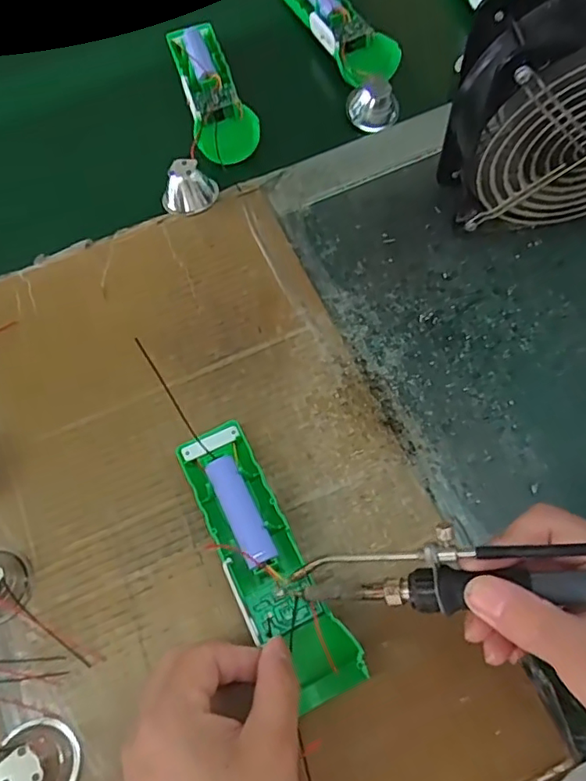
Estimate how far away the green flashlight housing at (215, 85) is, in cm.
47.5
